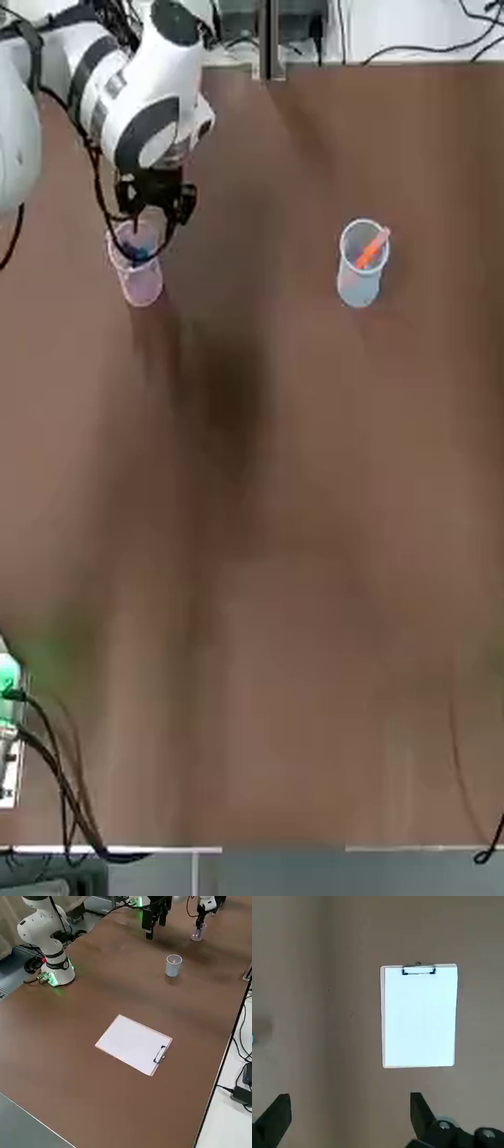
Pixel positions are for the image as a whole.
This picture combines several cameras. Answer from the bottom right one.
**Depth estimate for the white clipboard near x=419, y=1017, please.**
609 millimetres

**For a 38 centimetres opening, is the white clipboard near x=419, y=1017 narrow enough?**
yes

